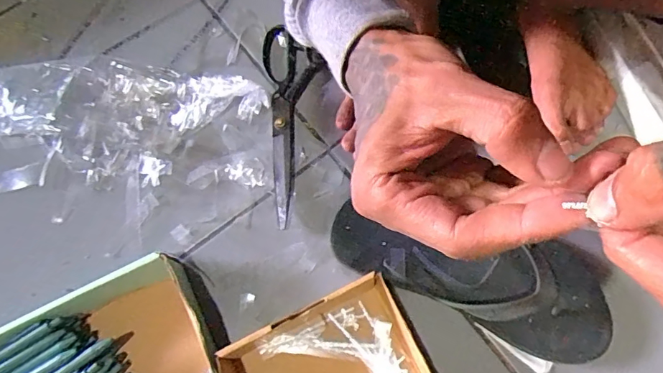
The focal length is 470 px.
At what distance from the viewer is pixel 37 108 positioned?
0.502 m

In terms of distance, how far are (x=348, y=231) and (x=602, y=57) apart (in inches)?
13.13

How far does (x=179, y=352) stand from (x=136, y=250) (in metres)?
0.112

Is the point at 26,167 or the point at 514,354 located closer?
the point at 514,354

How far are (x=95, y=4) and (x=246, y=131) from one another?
0.267 metres

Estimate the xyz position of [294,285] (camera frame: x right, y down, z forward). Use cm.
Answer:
(-3.6, 9.7, 46.3)

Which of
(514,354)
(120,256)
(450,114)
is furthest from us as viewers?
(120,256)

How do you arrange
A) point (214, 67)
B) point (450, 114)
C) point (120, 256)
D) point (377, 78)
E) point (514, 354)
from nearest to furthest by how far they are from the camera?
point (450, 114), point (377, 78), point (514, 354), point (120, 256), point (214, 67)

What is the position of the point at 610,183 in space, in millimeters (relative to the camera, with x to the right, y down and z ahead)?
(92, -1, 151)

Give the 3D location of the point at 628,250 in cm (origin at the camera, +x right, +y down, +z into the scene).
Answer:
(9.7, 2.1, 15.0)

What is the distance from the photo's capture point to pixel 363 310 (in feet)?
1.471

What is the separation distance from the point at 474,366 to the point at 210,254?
27.6 cm

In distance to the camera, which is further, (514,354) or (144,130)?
(144,130)

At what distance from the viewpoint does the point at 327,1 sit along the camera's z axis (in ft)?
0.828

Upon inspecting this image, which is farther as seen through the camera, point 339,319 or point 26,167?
point 26,167

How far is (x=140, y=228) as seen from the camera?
0.487m

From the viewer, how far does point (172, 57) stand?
0.536 meters

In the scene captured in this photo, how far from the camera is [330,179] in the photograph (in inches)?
19.22

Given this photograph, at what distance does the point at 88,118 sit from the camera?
1.619 feet

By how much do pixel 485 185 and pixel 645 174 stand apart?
8.3cm

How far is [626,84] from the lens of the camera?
0.480 meters

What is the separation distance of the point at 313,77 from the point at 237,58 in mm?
92

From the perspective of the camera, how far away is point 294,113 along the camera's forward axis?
51.3 centimetres
